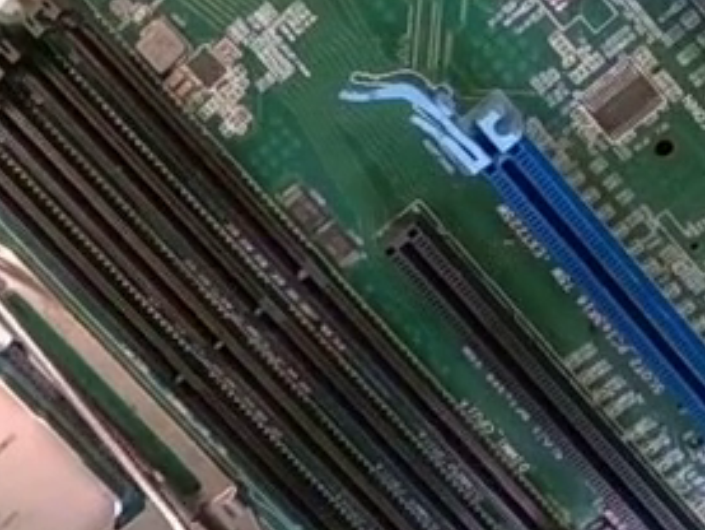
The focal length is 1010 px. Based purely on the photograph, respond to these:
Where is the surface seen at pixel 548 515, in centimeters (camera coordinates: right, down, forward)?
(3.6, 4.7, 19.3)

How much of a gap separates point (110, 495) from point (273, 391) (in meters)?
0.040

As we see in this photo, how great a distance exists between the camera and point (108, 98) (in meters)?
0.175

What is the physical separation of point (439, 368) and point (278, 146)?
0.050 meters

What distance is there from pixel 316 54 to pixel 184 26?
2.3 cm

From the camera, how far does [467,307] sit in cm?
17.5

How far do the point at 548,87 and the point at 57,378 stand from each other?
102 mm

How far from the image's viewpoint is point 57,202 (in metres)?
0.180

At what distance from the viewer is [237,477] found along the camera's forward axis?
196mm

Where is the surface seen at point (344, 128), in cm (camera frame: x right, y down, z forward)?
(-0.2, -2.3, 17.6)

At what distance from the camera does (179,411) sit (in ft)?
0.627

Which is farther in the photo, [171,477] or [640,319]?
[171,477]

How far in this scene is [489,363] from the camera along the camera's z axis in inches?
6.95

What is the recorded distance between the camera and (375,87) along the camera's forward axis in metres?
0.174

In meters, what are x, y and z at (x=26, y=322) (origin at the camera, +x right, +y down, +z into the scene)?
(-0.062, 0.011, 0.186)

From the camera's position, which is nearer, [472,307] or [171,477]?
[472,307]

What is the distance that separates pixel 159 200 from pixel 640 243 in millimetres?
83

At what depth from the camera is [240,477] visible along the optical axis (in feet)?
0.643

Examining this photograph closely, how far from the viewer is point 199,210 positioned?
0.180 metres

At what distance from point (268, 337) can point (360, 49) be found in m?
0.053
